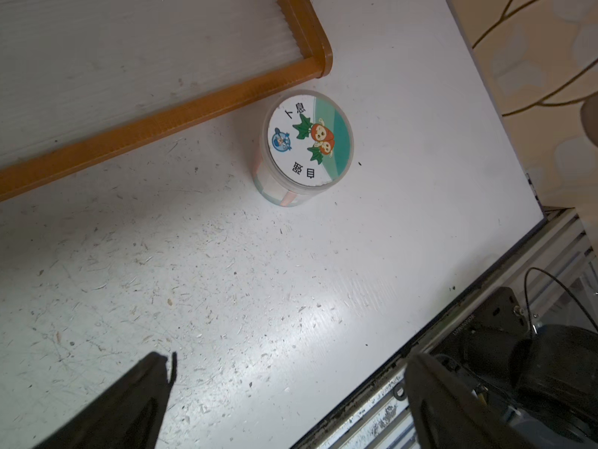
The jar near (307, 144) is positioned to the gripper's right.
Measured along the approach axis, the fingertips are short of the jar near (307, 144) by 15.4 centimetres.
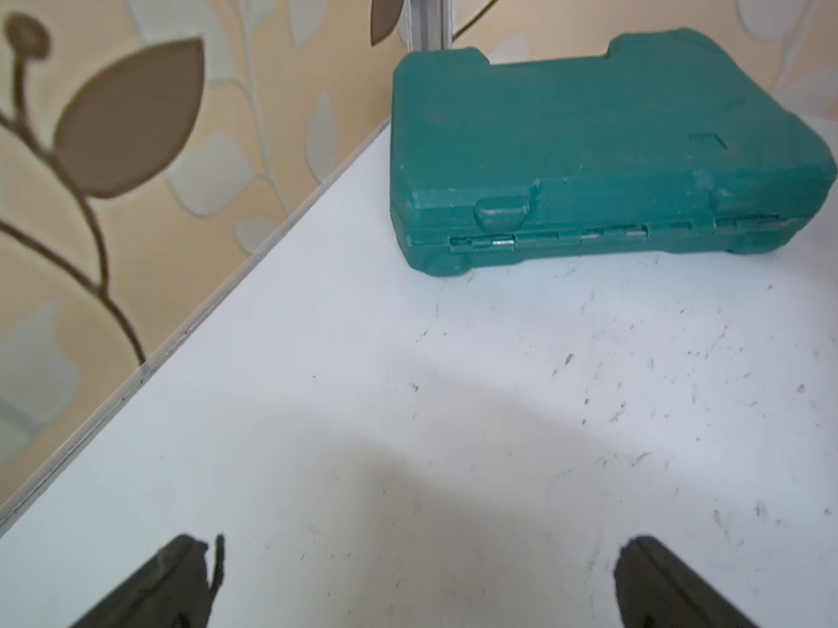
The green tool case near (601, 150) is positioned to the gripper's right.
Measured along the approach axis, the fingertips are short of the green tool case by 19.3 centimetres.
